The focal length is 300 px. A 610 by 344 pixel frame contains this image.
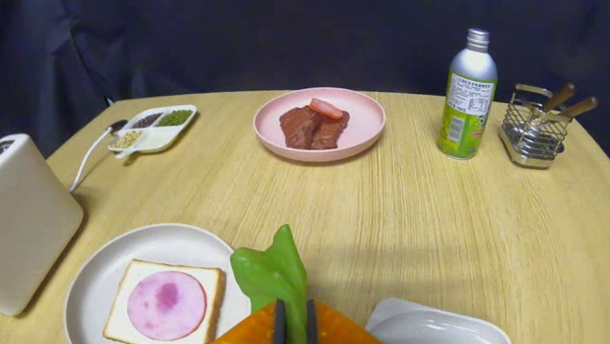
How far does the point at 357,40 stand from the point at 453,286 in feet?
1.821

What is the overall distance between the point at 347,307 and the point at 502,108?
0.492m

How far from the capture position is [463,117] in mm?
331

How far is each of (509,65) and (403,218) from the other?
0.502 metres

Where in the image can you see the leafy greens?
(271, 271)

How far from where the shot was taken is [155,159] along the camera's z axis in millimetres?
463

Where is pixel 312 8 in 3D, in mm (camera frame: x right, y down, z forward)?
(17, -393, 556)

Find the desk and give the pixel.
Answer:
(400, 206)

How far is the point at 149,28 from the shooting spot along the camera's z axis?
70.0 cm

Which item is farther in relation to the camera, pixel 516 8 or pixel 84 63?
pixel 84 63

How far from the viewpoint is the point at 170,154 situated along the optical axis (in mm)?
469

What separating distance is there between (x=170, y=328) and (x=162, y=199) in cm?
22.8

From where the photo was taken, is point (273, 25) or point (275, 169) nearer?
point (275, 169)

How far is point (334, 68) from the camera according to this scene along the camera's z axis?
2.107 feet

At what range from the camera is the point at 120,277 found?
0.856ft

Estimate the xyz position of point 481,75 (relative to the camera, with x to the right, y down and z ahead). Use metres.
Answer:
(0.201, -0.127, 0.291)

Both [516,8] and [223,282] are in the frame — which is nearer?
[223,282]

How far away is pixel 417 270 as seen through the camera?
0.259 metres

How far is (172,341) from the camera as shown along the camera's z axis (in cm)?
18.9
